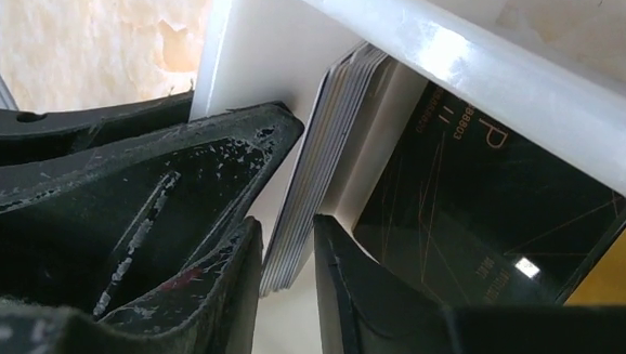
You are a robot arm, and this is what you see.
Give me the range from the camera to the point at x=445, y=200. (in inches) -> around 6 in
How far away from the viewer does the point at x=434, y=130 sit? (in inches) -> around 6 in
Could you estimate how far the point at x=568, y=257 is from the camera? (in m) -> around 0.14 m
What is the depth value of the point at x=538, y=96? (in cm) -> around 7 cm
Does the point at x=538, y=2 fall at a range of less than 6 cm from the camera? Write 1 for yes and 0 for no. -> 0
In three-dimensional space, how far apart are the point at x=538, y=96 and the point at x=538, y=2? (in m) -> around 0.08 m
